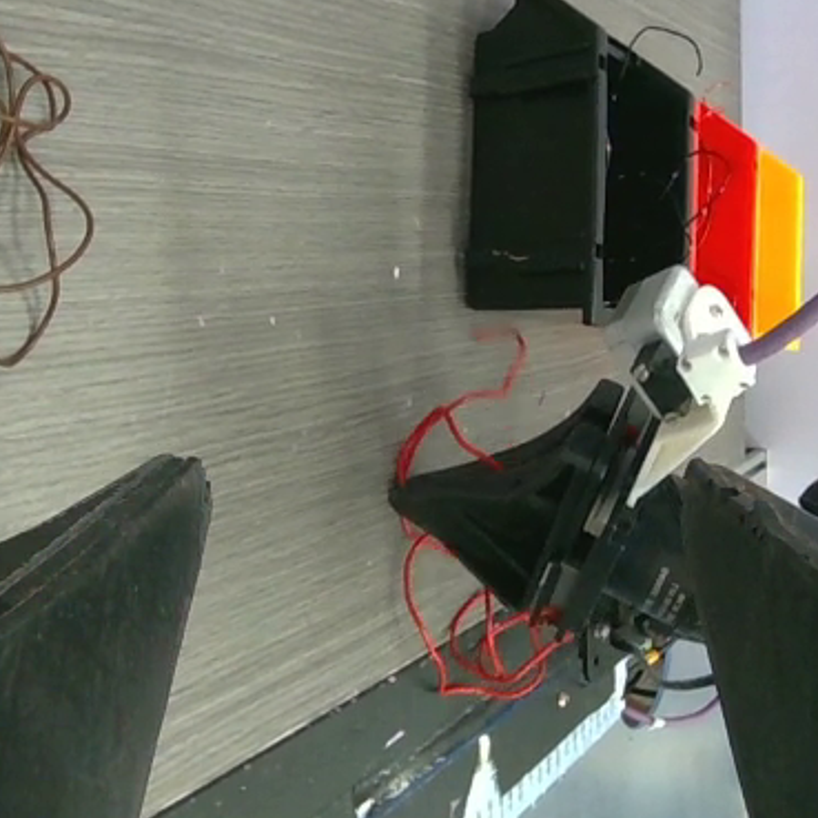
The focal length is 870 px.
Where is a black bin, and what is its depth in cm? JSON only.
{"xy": [584, 134], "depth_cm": 40.8}
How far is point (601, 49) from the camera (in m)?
0.400
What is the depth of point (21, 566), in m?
0.090
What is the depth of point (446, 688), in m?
0.447
